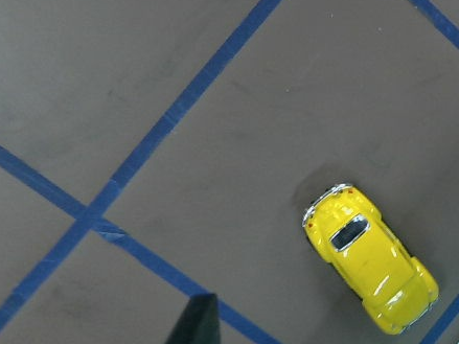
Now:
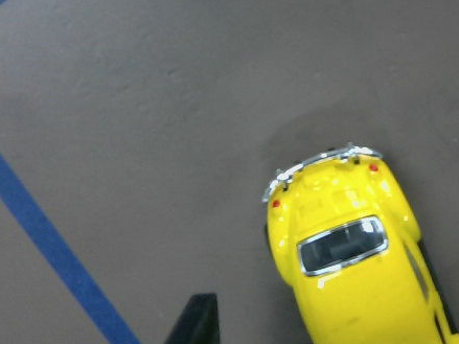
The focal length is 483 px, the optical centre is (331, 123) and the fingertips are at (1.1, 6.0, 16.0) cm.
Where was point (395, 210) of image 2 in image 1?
[367, 208]
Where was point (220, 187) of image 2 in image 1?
[276, 228]
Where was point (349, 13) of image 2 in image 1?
[314, 120]
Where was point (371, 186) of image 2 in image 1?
[352, 201]
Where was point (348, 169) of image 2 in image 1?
[339, 197]
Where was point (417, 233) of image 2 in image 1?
[379, 214]
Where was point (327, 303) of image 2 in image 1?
[351, 260]
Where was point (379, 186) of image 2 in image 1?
[355, 199]
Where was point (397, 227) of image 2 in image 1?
[370, 215]
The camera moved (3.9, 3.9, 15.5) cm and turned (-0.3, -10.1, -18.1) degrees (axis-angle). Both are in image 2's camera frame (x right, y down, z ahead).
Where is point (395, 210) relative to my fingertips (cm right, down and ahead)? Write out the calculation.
In image 1: (367, 208)
Lens distortion: small
Corrected for the turn = (367, 208) rotated by (0.3, 10.1, 18.1) degrees = (424, 228)
Parallax in x = 424 - 395 = 29 px
Pixels from centre = 424 - 331 = 93 px
Depth = (focal length · move right - pixels from centre · move ahead) / parallax = (483 · 3.9 - 93 · 15.5) / 29 = (1883.7 - 1441.5) / 29 = 442.2 / 29 = 15.2 cm
Right of the camera = (x - centre x) · depth / focal length = (395 - 331) · 15.2 / 483 = 2.0 cm
Down from the camera = (y - centre y) · depth / focal length = (210 - 123) · 15.2 / 483 = 2.7 cm
Offset = (right, down, depth) - fingertips = (2.0, 2.7, 15.2) - (1.1, 6.0, 16.0) = (0.9, -3.3, -0.8) cm
If I closed now, would that point be between the fingertips? no
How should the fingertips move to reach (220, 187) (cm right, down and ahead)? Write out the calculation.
In image 1: (276, 228)
Lens distortion: small
Corrected for the turn = (276, 228) rotated by (0.3, 10.1, 18.1) degrees = (331, 216)
Parallax in x = 331 - 220 = 111 px
Pixels from centre = 331 - 331 = 0 px
Depth = (focal length · move right - pixels from centre · move ahead) / parallax = (483 · 3.9 - 0 · 15.5) / 111 = (1883.7 - 0) / 111 = 1883.7 / 111 = 17.0 cm
Right of the camera = (x - centre x) · depth / focal length = (220 - 331) · 17.0 / 483 = -3.9 cm
Down from the camera = (y - centre y) · depth / focal length = (187 - 123) · 17.0 / 483 = 2.3 cm
Offset = (right, down, depth) - fingertips = (-3.9, 2.3, 17.0) - (1.1, 6.0, 16.0) = (-5.0, -3.7, 1.0) cm
If I closed now, would that point be between the fingertips? no
